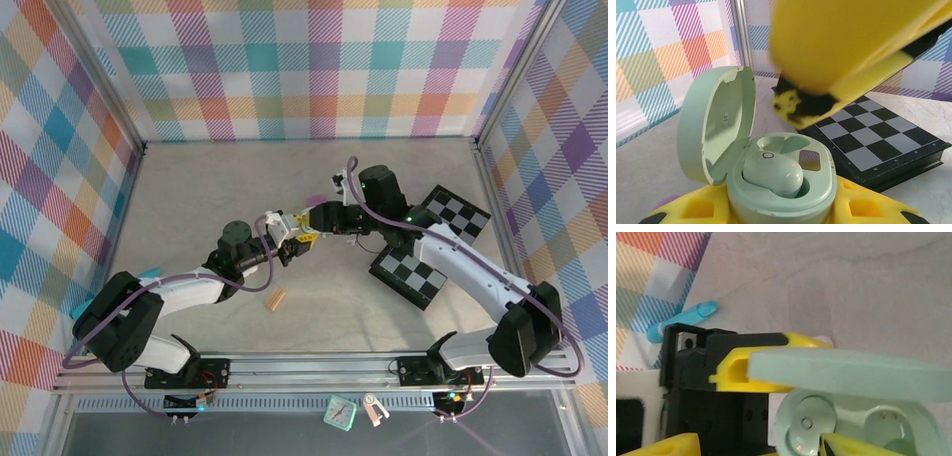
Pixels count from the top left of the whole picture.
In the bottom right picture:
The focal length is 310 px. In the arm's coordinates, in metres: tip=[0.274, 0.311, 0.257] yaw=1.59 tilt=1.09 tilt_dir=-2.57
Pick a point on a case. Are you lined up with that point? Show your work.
Case: pixel (902, 429)
Spot straight below the gripper: (810, 450)
Gap right in the image ≈ 0.030 m
Gap up in the image ≈ 0.005 m
Image right, in the arm's axes = (cos(yaw), sin(yaw)) = (cos(1.59), sin(1.59)) = (-0.019, 1.000)
Image up, in the arm's axes = (-sin(yaw), cos(yaw)) = (-1.000, -0.019)
Move = gap right × image right + gap up × image up = 0.030 × (-0.019, 1.000) + 0.005 × (-1.000, -0.019) = (-0.006, 0.030) m
Goal = tip + move = (0.274, 0.311) + (-0.006, 0.030) = (0.268, 0.341) m
Length of the move = √((-0.006)² + 0.030²) = 0.031 m
Lined up (within 0.02 m)? 0.031 ≥ 0.02, so no
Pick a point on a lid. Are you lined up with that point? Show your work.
Lid: pixel (851, 375)
Spot straight below the gripper: (810, 450)
Gap right in the image ≈ 0.034 m
Gap up in the image ≈ 0.015 m
Image right, in the arm's axes = (cos(yaw), sin(yaw)) = (cos(1.59), sin(1.59)) = (-0.019, 1.000)
Image up, in the arm's axes = (-sin(yaw), cos(yaw)) = (-1.000, -0.019)
Move = gap right × image right + gap up × image up = 0.034 × (-0.019, 1.000) + 0.015 × (-1.000, -0.019) = (-0.016, 0.034) m
Goal = tip + move = (0.274, 0.311) + (-0.016, 0.034) = (0.258, 0.345) m
Length of the move = √((-0.016)² + 0.034²) = 0.038 m
Lined up (within 0.02 m)? 0.038 ≥ 0.02, so no
